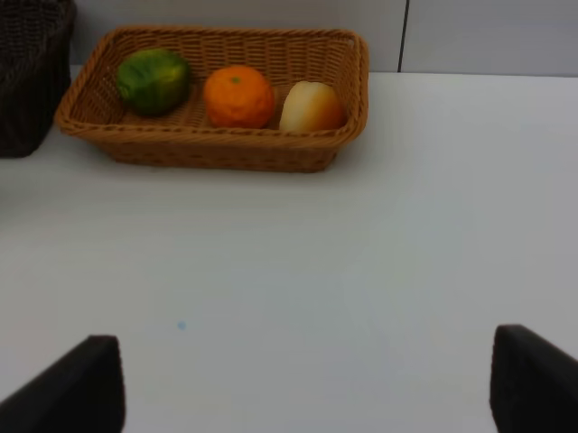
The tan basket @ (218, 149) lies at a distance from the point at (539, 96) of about 372 millimeters.
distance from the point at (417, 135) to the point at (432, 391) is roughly 292 millimeters
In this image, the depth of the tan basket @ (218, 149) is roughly 517 millimeters.
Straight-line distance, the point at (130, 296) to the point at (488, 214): 326 millimeters.
